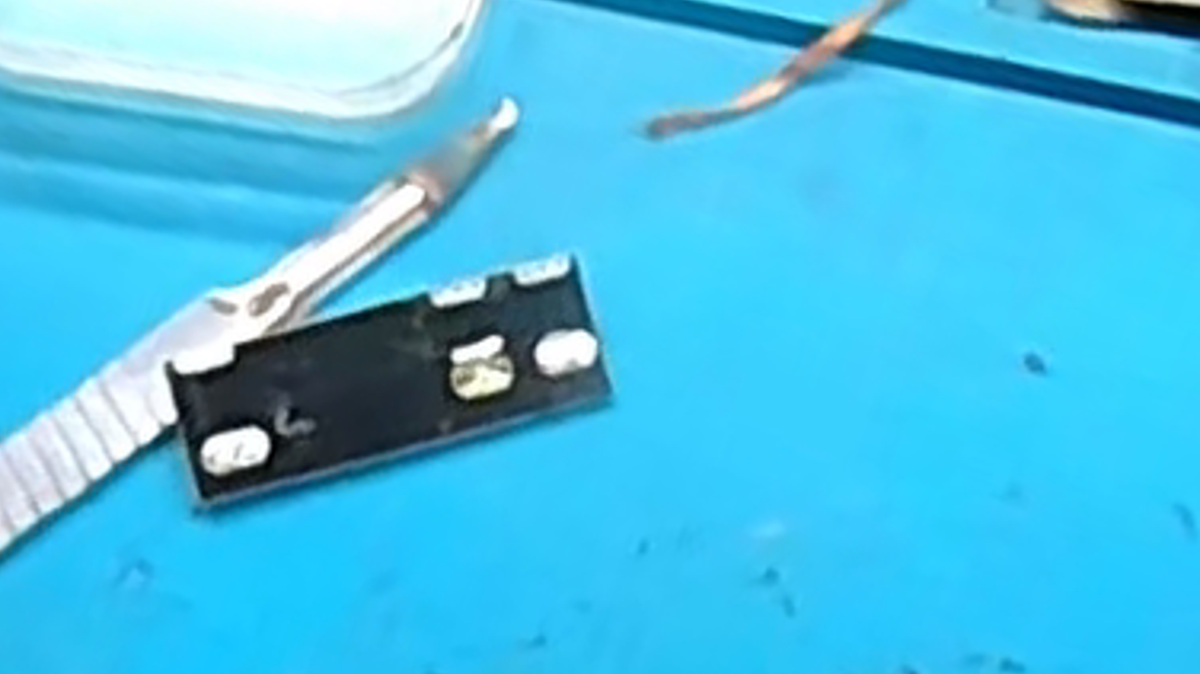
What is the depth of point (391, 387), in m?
0.221
